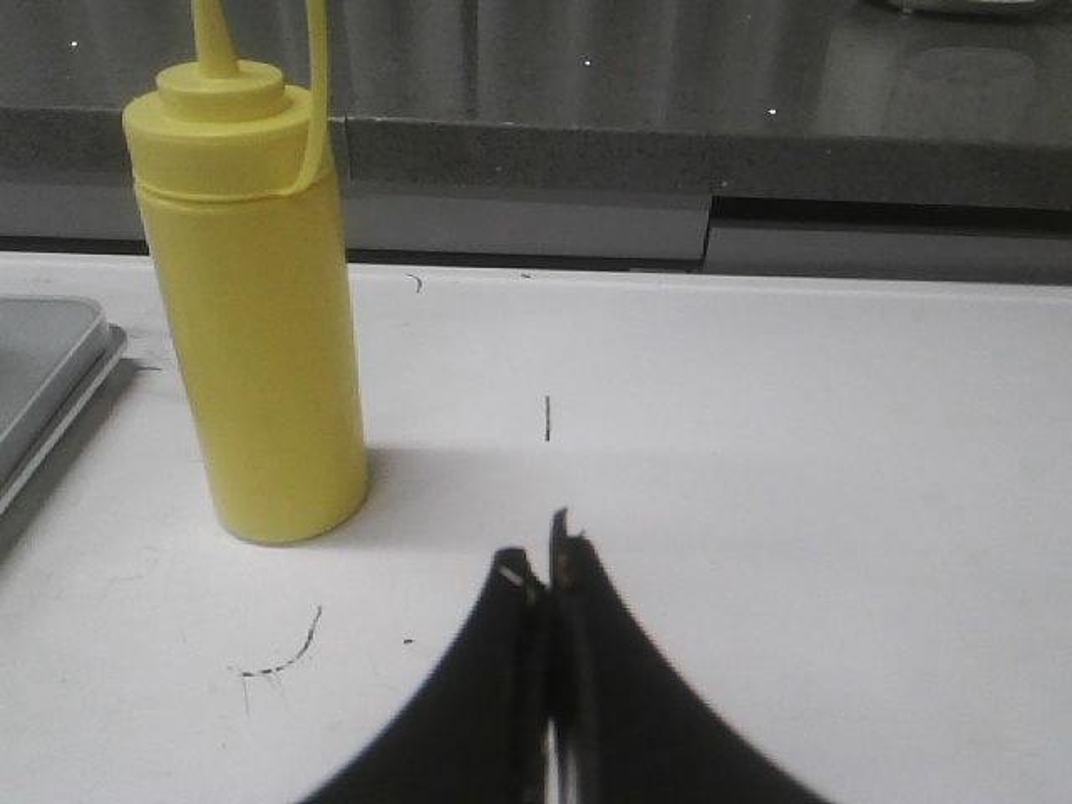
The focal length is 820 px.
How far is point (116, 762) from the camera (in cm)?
24.9
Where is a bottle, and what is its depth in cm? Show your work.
Pixel: (237, 185)
Opposite edges: (157, 278), (344, 261)
Size in pixels = √((344 - 157)² + (278 - 261)²) = 188 px
Physical size ≈ 6.0 cm
Depth = focal length · physical size / size in pixels = 820 · 6.0 / 188 = 26.2 cm
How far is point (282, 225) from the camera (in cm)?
26.0
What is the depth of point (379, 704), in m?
0.269
